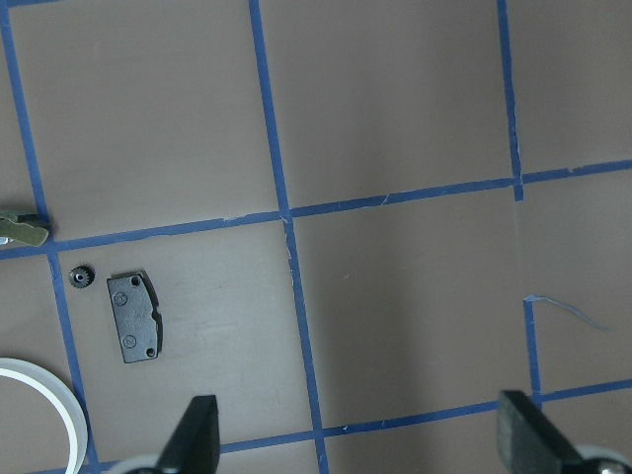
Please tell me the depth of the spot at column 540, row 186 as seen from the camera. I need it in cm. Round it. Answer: 48 centimeters
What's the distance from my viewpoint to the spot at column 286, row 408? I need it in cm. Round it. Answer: 49 centimeters
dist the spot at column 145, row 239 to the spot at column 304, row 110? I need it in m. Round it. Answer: 0.21 meters
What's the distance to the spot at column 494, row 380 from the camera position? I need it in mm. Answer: 497 millimeters
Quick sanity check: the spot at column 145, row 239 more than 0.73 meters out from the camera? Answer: No
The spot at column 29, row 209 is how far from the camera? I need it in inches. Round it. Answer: 18 inches
